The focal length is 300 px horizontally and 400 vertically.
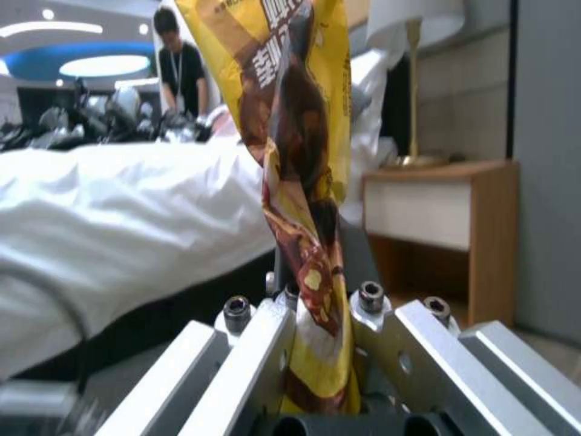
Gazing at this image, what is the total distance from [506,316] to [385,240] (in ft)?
1.430

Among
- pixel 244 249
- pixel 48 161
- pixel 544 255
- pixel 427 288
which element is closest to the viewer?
pixel 48 161

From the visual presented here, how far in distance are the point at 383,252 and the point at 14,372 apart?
1.081m

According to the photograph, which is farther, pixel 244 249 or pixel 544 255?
pixel 544 255

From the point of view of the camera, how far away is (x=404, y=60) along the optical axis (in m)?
1.193

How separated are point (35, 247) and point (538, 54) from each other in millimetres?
1323

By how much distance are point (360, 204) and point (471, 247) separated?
38.1cm

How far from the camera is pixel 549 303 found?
0.977 meters

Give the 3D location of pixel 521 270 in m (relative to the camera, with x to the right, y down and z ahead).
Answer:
(0.802, 0.138, 1.019)

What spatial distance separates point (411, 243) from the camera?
4.234 feet

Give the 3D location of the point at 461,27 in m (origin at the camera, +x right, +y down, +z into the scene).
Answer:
(0.565, -0.474, 0.975)

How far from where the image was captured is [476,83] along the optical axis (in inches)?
40.71

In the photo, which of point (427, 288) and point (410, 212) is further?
point (427, 288)

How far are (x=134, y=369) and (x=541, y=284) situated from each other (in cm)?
123.9

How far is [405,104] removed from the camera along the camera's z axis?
121.7 centimetres

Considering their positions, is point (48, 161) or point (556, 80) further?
point (556, 80)

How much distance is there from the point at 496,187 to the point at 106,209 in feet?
3.286

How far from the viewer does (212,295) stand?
0.765 meters

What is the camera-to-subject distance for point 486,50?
99.3cm

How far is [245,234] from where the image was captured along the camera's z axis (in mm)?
757

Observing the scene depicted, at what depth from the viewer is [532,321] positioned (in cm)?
102.4

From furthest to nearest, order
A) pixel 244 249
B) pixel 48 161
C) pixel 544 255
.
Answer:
1. pixel 544 255
2. pixel 244 249
3. pixel 48 161

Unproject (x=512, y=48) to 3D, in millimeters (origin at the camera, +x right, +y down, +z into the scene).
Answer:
(709, -407, 938)
